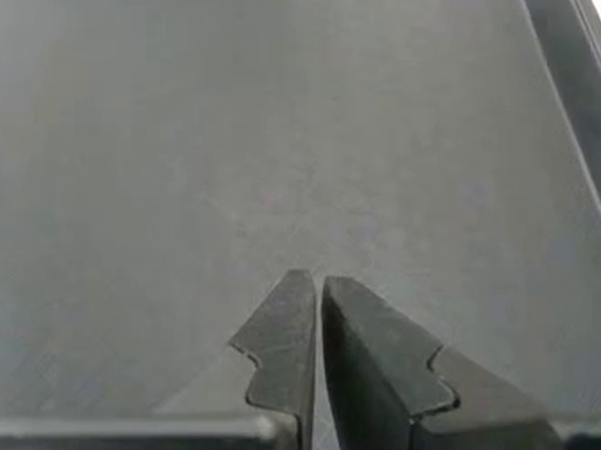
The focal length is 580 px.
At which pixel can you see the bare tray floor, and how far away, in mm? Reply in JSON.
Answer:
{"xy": [223, 135], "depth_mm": 280}

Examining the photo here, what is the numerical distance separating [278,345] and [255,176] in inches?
7.92

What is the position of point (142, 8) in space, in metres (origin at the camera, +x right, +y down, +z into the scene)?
(-0.087, -0.120, 0.309)

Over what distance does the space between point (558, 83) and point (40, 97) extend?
0.872 ft

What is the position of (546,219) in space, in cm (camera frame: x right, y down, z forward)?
(11.3, -0.3, 27.5)

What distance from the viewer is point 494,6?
1.062ft

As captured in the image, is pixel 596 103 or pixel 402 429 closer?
pixel 402 429

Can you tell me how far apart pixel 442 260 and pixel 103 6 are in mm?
223

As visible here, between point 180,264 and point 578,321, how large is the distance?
0.17 meters

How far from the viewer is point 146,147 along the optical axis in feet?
0.90

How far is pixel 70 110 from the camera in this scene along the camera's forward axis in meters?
0.28

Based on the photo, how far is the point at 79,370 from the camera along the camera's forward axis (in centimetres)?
23.1

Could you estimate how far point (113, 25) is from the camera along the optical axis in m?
0.30

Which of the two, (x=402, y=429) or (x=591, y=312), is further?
(x=591, y=312)

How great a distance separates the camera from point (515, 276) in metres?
0.26

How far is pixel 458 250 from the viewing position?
26.3 centimetres

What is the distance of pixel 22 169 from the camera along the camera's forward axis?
0.27 metres
